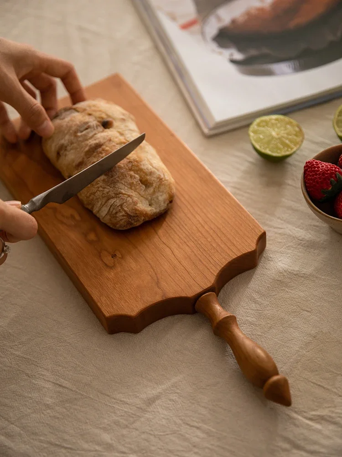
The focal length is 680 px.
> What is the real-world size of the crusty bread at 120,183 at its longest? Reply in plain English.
The real-world length of the crusty bread at 120,183 comes to approximately 5.1 inches.
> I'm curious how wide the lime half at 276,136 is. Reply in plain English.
The lime half at 276,136 measures 2.1 inches across.
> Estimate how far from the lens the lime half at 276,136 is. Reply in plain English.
The lime half at 276,136 appears at a camera distance of 26.0 inches.
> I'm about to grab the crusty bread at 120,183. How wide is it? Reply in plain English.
The physical width of the crusty bread at 120,183 comes out to 3.1 inches.
